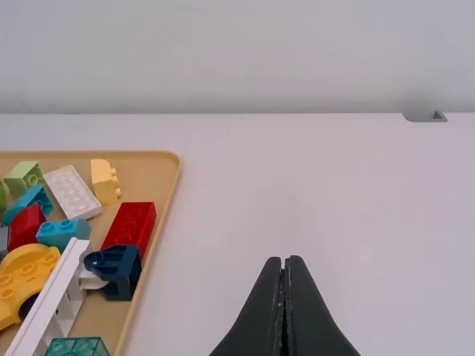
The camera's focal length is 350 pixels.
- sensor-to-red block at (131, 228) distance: 32.5 cm.
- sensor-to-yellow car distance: 26.8 cm.
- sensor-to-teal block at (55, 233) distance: 30.7 cm.
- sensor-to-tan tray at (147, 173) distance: 42.5 cm.
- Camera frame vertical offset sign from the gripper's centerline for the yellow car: Down.
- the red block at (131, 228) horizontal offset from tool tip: 13.9 cm left.
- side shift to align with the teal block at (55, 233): 19.9 cm left.
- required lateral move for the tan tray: Left.
